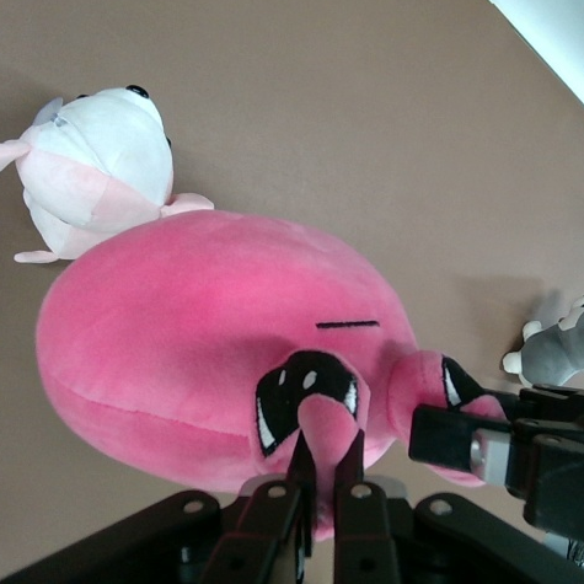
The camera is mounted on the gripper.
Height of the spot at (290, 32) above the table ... 0.0 centimeters.
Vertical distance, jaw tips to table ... 41.9 centimeters.
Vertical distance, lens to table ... 54.2 centimeters.
